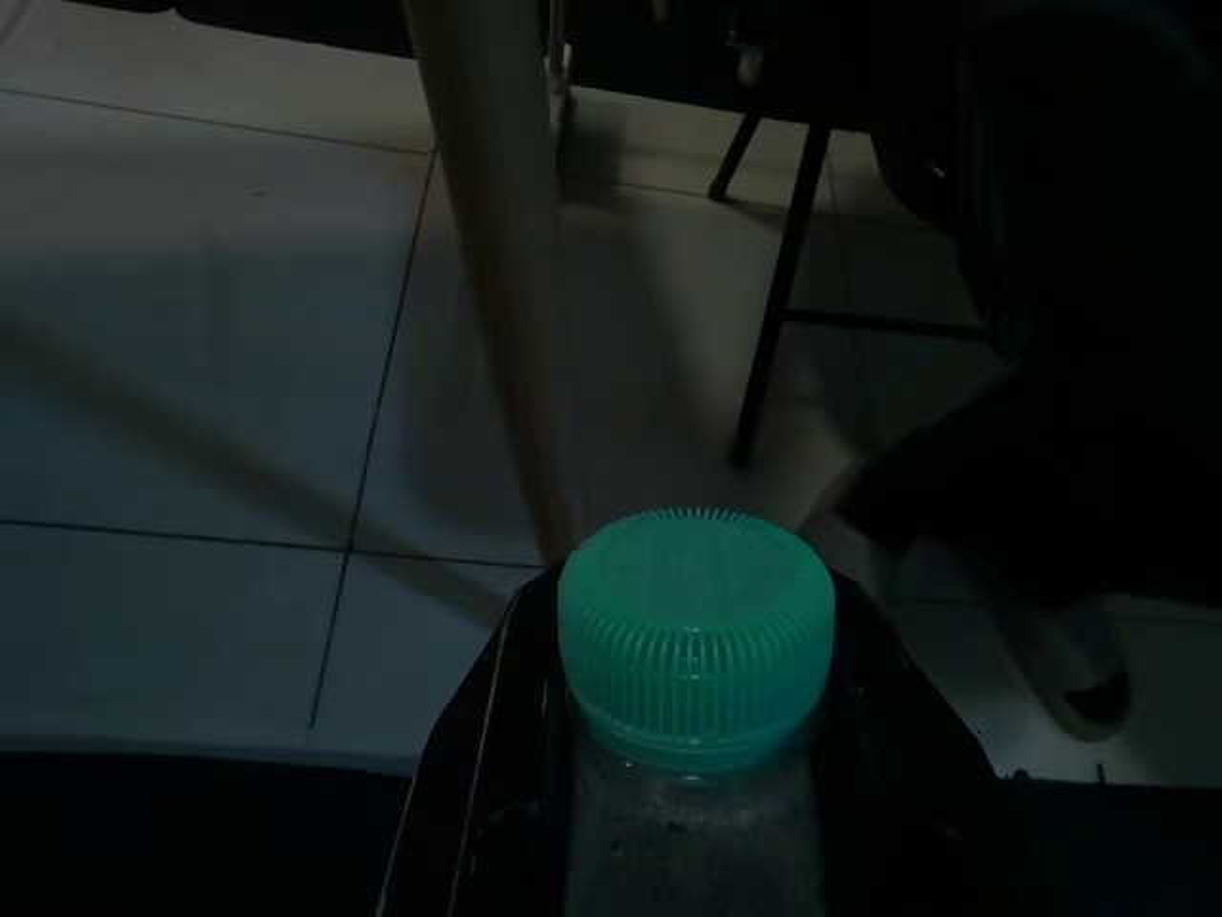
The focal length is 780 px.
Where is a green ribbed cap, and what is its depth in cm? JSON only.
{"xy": [697, 612], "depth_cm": 6.7}
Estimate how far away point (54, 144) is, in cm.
83.2
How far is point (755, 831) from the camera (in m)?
0.07
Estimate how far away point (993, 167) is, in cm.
39.3
